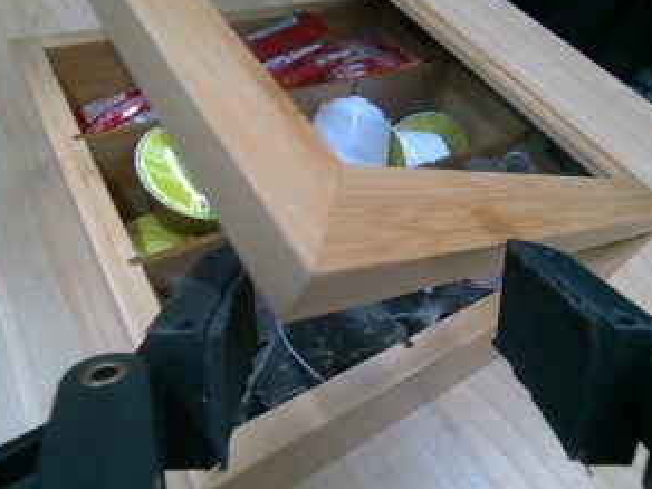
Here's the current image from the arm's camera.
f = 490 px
> Please tell me the depth of the point at 114,132 as seen from the camera. Report lengths in millimeters. Roughly is fine.
206
> From this vantage point, how far off is the point at 378,389 (millimeters)? Roughly is fine.
153
> Find the real distance, not the image one, between the point at 378,389 and the point at 429,298. Report lengths in millimeters. Roughly is fine.
63
> Which one is closer up, the point at 170,271 or the point at 570,1?
point at 170,271
> Tell me the distance from the viewpoint to the point at 429,298. Report lengths in millimeters. Roughly is fine.
205
> What's the as-the-crow-flies distance from the point at 463,45 to the point at 570,1 (millimeters)? Roughly is fine.
1480
> From this vantage point, how far off is the point at 463,45 (millimeters)? Roughly is fine.
292
